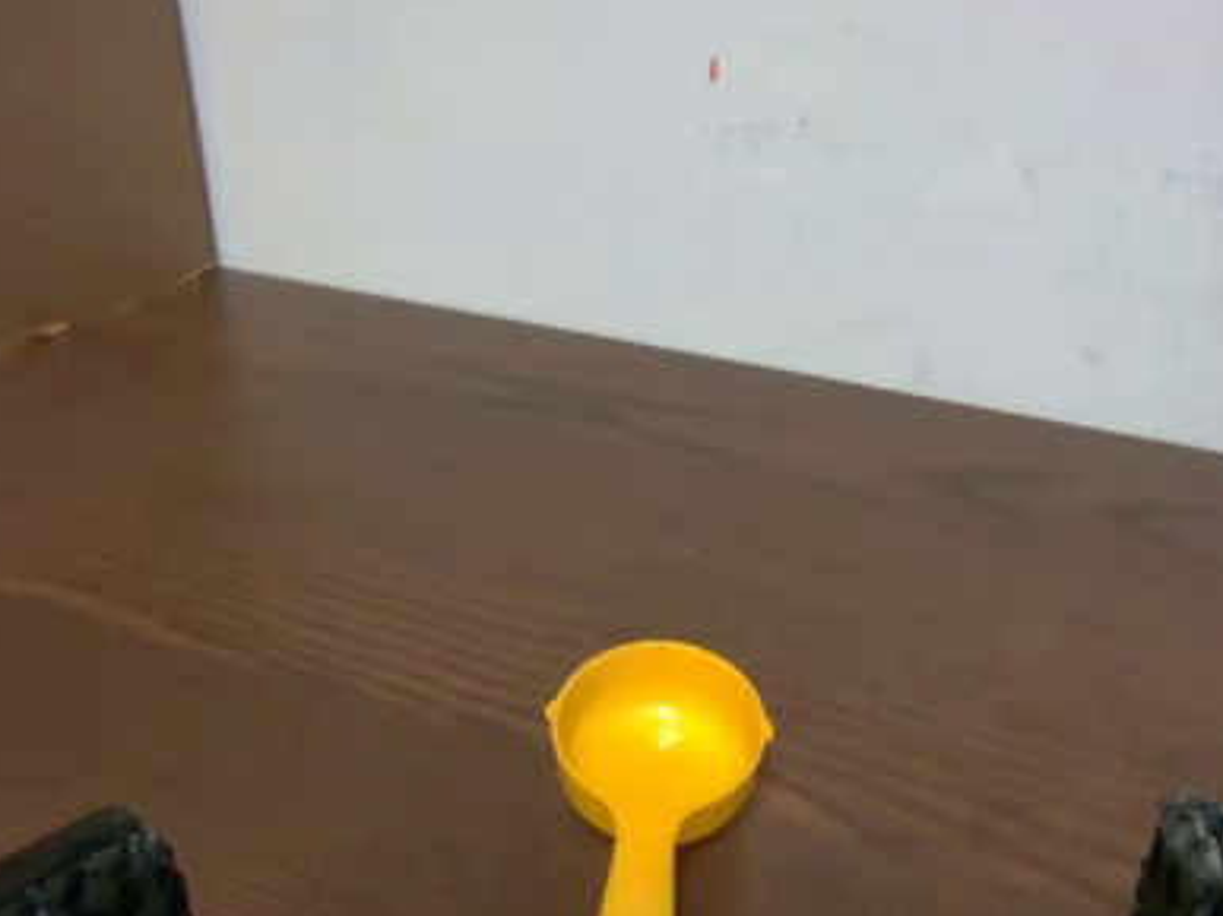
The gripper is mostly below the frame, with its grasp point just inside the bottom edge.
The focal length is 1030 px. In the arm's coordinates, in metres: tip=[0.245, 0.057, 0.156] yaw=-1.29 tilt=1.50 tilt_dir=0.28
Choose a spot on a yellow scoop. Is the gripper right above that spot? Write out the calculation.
Yellow scoop: at (654, 714)
Spot straight below the gripper: below the image
Gap right in the image ≈ 0.007 m
Gap up in the image ≈ 0.185 m
Image right, in the arm's axes = (cos(yaw), sin(yaw)) = (cos(-1.29), sin(-1.29)) = (0.277, -0.961)
Image up, in the arm's axes = (-sin(yaw), cos(yaw)) = (0.961, 0.277)
Move = gap right × image right + gap up × image up = 0.007 × (0.277, -0.961) + 0.185 × (0.961, 0.277) = (0.180, 0.045) m
Goal = tip + move = (0.245, 0.057) + (0.180, 0.045) = (0.425, 0.102) m
Length of the move = √(0.180² + 0.045²) = 0.186 m
Lined up (within 0.02 m)? 0.186 ≥ 0.02, so no
